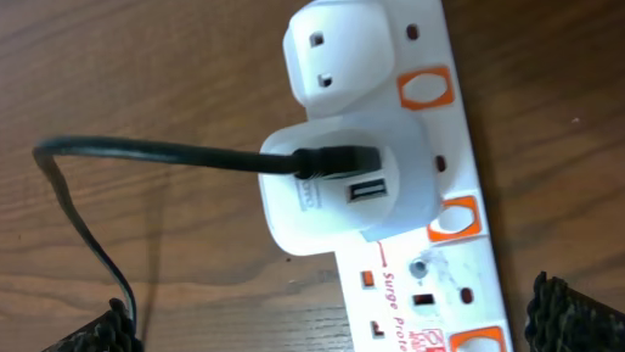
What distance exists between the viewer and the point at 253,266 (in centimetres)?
22.2

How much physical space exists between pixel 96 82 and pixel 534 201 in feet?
0.878

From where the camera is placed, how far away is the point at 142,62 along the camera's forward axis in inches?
9.76

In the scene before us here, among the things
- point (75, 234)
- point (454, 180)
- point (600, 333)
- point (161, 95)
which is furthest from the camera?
point (75, 234)

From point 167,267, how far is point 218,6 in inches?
6.25

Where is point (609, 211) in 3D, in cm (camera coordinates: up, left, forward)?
(-1.4, -12.1, 15.7)

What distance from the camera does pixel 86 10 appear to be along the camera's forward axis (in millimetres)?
265

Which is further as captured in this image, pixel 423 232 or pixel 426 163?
pixel 423 232

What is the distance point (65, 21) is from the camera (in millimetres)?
274

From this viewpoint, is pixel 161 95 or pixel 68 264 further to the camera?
pixel 68 264

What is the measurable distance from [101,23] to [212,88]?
9.8cm

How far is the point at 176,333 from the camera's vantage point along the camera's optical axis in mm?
246

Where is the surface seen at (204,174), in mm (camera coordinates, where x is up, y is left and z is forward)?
(1, 63, 233)

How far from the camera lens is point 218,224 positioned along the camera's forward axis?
0.231 metres

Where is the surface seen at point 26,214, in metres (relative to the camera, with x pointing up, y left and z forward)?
(-0.030, 0.216, 0.299)

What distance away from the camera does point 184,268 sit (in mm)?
242

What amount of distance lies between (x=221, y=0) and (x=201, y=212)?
0.398 feet

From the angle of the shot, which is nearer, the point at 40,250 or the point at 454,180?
the point at 454,180

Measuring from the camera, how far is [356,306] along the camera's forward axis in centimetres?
17.3

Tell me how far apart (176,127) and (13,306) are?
21.4 cm

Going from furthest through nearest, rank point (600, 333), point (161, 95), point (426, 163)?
1. point (161, 95)
2. point (426, 163)
3. point (600, 333)

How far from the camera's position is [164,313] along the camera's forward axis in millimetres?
250

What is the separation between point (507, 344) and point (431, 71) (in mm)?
115
